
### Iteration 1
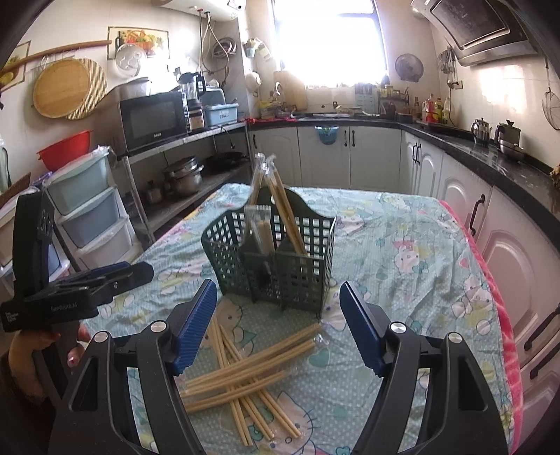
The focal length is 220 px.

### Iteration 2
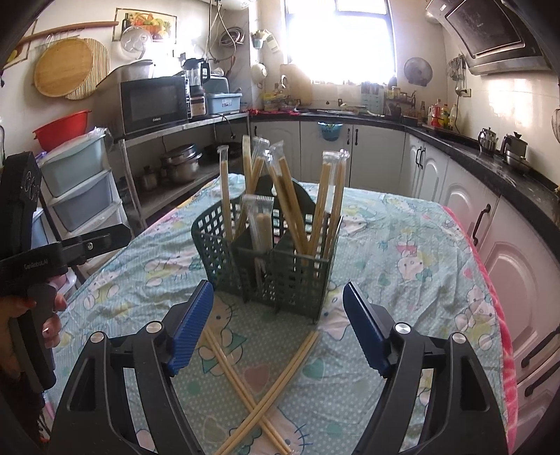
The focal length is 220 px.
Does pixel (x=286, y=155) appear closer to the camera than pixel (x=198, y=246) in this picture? No.
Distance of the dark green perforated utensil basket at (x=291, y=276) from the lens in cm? That's 23.6 centimeters.
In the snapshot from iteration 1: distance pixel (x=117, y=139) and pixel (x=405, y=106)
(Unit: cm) Roughly 217.6 centimeters.
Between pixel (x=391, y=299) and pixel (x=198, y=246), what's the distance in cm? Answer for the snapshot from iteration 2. Roughly 28.4 centimeters in a straight line.
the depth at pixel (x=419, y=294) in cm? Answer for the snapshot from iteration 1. Roughly 27.4 centimeters.
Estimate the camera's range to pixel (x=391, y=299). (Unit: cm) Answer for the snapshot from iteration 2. Pixel (x=391, y=299) sits about 27.3 centimeters away.
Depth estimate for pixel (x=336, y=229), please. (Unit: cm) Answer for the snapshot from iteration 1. That's 46.2 centimeters.
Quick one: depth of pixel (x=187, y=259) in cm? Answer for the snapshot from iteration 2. 37.5 centimeters, roughly.
